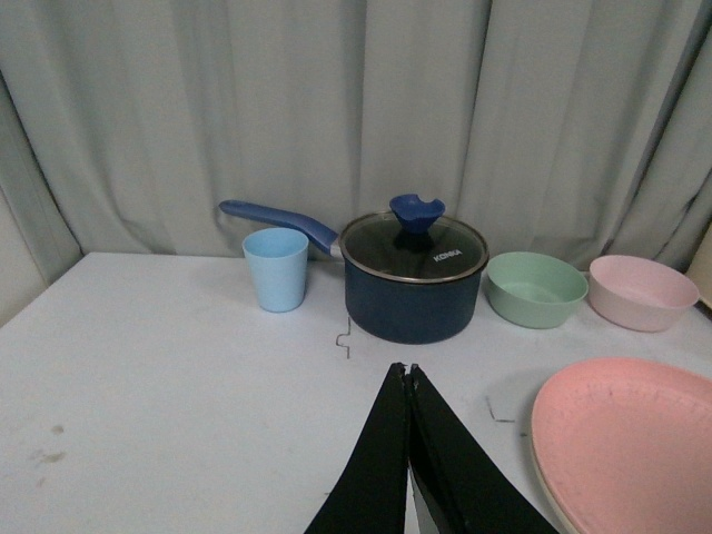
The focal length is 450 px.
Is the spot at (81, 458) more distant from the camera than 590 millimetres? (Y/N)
N.
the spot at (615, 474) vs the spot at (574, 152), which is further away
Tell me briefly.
The spot at (574, 152) lies farther out.
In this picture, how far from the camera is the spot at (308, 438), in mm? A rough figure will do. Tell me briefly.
Maybe 392 millimetres.
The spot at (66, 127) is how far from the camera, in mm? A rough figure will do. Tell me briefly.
Estimated at 520 millimetres.
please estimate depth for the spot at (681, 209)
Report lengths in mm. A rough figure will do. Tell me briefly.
The spot at (681, 209) sits about 570 millimetres away.
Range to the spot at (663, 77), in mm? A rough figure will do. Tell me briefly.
Depth: 475 millimetres.
